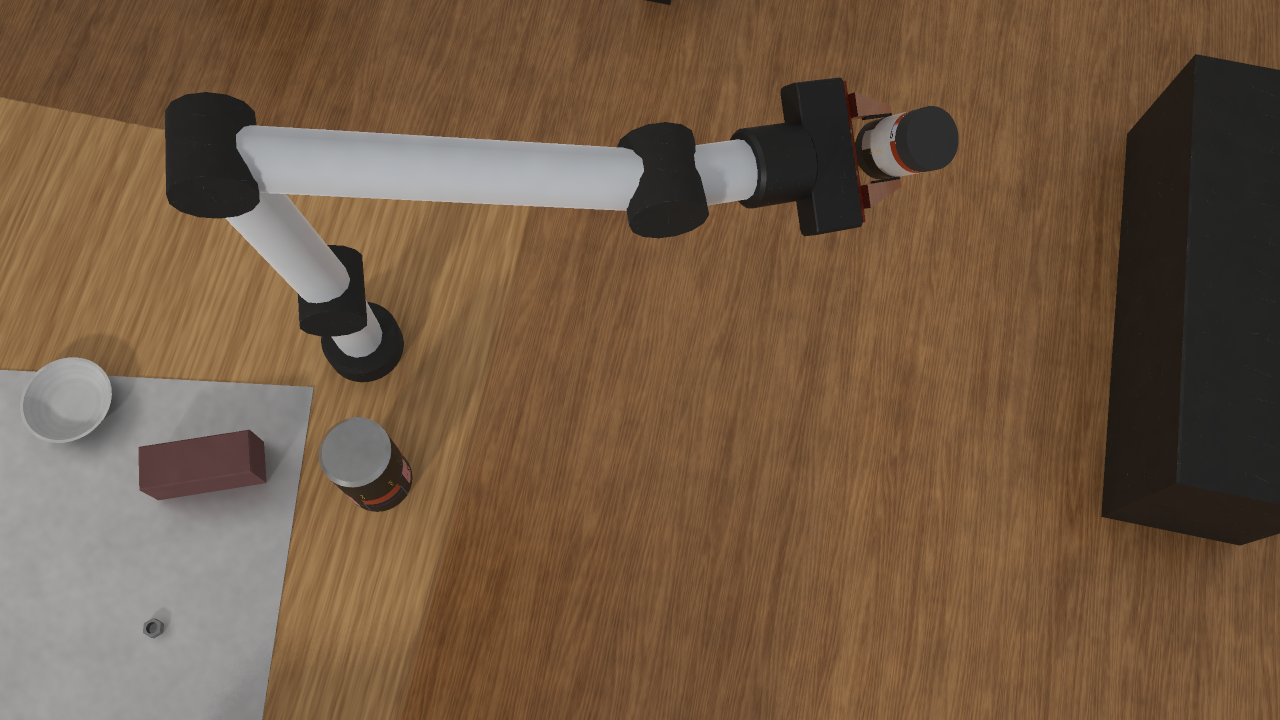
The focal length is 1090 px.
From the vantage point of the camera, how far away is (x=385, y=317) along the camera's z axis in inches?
44.47

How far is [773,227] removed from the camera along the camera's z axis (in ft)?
7.245

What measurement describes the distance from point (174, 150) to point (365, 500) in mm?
411

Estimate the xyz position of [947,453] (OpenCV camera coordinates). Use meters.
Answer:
(0.581, 0.177, 2.063)

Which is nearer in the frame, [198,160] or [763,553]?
[198,160]

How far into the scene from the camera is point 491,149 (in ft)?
2.581

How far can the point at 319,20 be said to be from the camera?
2.341m

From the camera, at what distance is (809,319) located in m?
2.145

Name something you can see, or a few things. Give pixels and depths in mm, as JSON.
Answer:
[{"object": "can", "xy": [365, 464], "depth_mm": 990}, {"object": "nut", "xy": [149, 624], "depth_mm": 1050}]

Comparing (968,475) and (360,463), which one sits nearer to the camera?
(360,463)

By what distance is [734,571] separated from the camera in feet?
6.496

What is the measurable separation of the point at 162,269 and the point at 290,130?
0.497 meters

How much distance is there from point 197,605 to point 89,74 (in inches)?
64.81

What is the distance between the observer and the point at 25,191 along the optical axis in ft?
3.951

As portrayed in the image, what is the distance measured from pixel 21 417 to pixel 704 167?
754 millimetres

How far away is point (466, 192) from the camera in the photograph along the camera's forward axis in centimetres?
78.9

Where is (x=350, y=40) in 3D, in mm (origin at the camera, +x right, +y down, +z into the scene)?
(-617, -681, 2327)

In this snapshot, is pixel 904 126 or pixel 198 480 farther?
pixel 198 480
